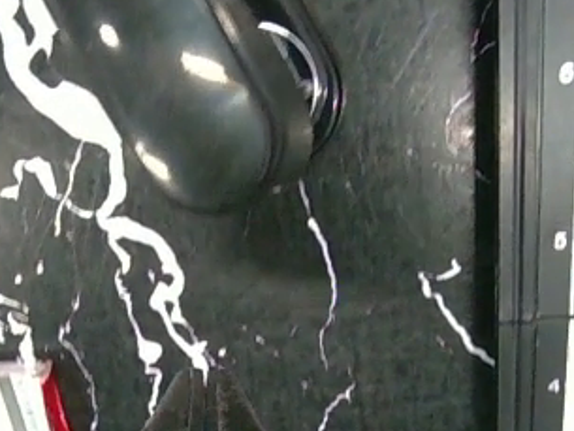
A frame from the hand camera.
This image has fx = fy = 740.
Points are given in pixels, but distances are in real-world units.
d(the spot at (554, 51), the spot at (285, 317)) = 0.09 m
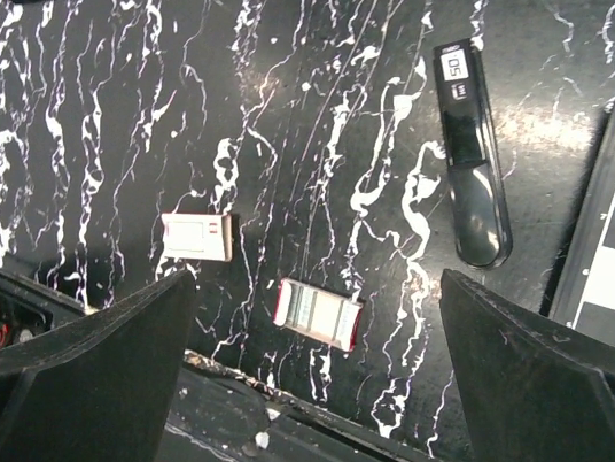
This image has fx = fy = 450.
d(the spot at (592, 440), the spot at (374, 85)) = 0.30 m
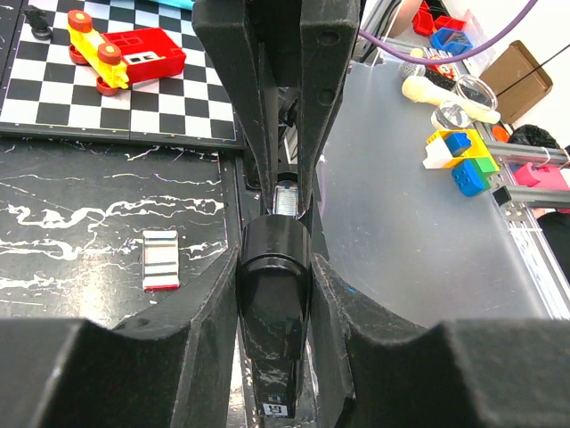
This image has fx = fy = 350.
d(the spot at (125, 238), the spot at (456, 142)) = 0.59 m
